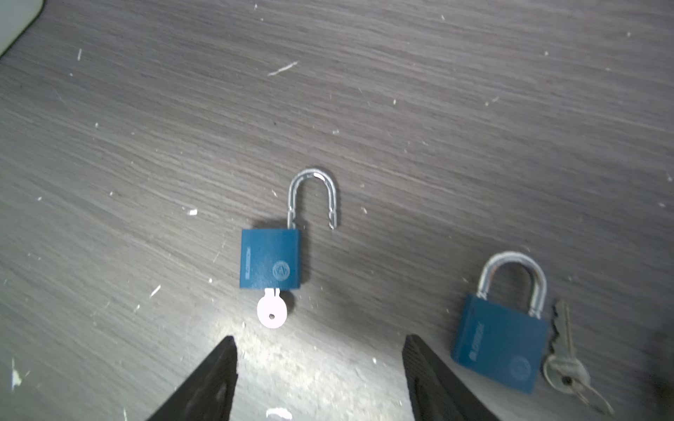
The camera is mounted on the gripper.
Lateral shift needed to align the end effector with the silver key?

29 millimeters to the left

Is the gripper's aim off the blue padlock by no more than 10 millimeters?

nope

